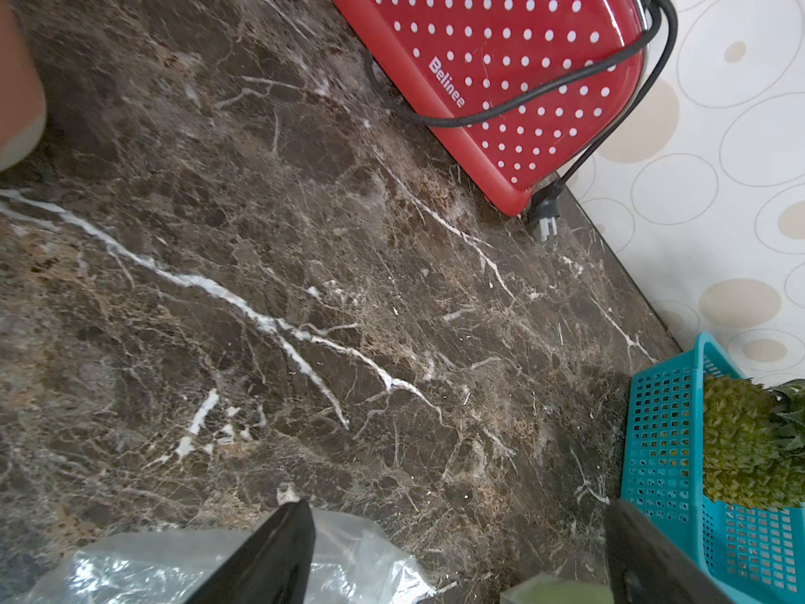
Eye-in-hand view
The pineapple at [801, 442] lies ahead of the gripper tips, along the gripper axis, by twenty-one centimetres.
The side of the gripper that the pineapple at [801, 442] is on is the right.
